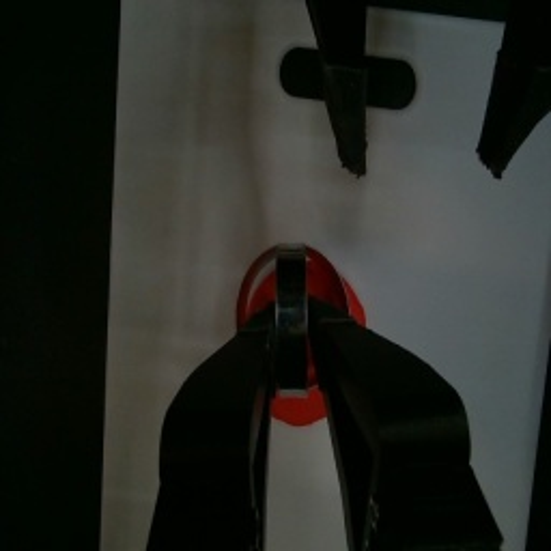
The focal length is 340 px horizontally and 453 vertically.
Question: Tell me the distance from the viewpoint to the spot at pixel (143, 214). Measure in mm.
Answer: 217

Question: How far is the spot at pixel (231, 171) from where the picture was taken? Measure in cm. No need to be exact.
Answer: 21

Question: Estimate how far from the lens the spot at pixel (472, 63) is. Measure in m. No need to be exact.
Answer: 0.21

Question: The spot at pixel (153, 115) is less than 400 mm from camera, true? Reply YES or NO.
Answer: YES

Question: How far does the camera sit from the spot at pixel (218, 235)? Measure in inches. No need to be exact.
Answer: 9

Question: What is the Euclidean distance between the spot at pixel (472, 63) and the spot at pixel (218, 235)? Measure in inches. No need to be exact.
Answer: 7

